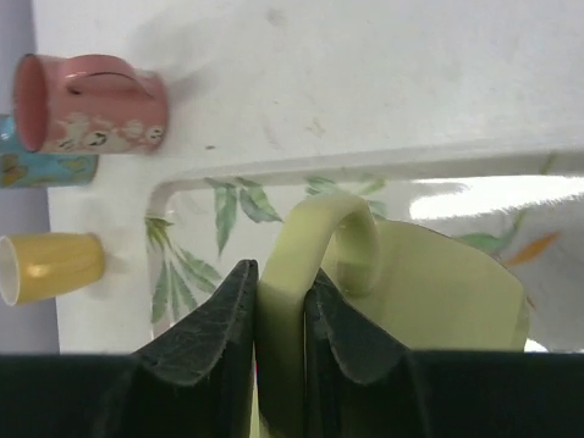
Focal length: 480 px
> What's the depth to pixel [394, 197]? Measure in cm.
about 30.5 cm
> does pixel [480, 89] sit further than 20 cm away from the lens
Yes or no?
yes
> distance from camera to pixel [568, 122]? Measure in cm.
about 23.9 cm
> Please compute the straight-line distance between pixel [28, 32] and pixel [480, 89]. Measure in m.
about 0.717 m
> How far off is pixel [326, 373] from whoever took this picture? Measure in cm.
about 6.6 cm
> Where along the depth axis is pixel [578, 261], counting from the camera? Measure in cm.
about 23.7 cm
